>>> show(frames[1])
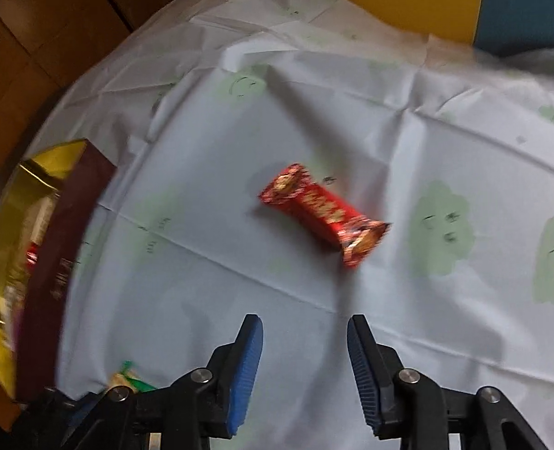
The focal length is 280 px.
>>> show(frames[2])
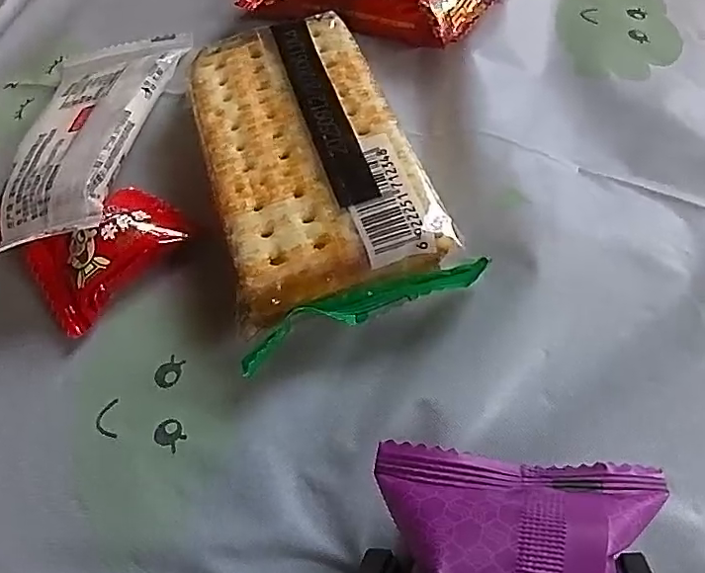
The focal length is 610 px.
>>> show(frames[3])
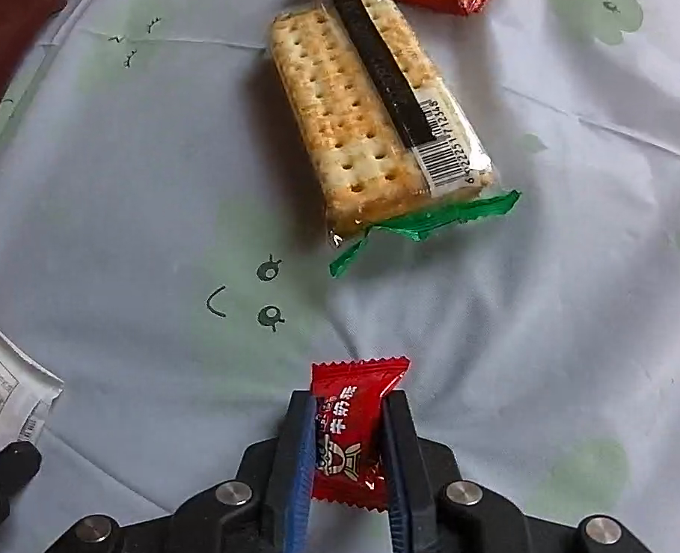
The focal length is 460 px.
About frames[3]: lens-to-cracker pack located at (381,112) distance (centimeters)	13.0
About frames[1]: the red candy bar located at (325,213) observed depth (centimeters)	16.6
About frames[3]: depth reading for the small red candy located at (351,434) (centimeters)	11.3
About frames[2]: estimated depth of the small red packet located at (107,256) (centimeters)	14.2
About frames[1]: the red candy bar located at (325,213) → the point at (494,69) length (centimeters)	59.2
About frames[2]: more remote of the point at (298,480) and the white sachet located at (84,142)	white sachet located at (84,142)
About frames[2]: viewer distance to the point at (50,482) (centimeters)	13.0
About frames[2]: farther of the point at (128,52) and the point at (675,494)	point at (128,52)
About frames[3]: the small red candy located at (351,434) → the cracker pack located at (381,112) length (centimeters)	9.1
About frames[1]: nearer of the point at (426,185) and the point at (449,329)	point at (449,329)
